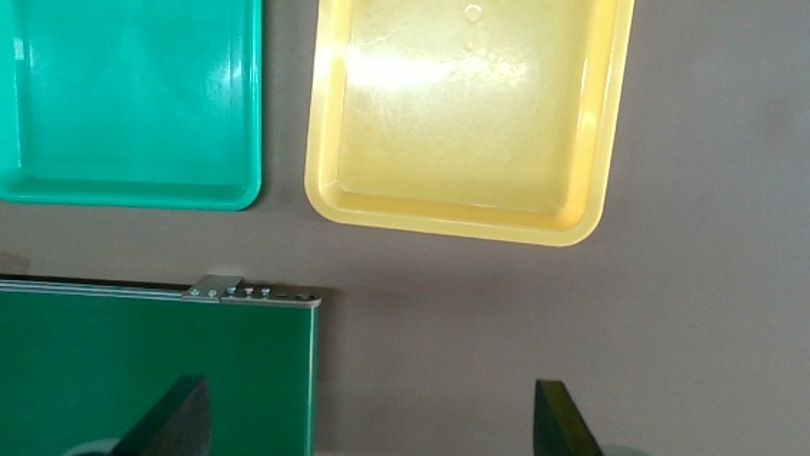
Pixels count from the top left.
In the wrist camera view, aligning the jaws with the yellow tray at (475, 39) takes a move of 2.7 inches to the right and 6.1 inches up.
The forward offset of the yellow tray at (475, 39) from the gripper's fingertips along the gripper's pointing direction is 13.8 inches.
